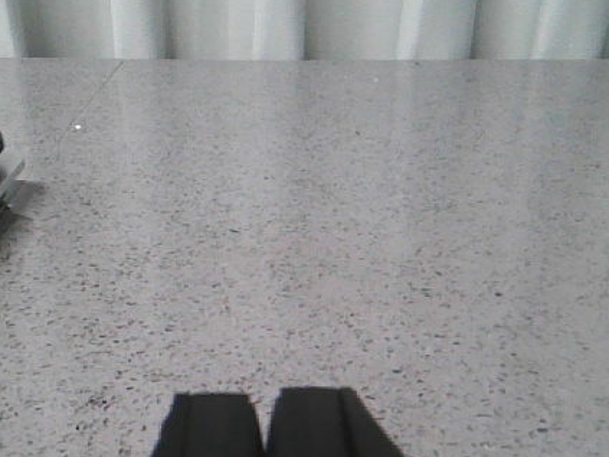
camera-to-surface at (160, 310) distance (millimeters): 286
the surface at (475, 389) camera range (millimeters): 249
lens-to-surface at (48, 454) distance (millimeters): 211
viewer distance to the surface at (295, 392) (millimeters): 109
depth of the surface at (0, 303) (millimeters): 285
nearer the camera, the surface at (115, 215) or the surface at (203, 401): surface at (203, 401)
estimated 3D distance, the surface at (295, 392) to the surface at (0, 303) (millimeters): 216
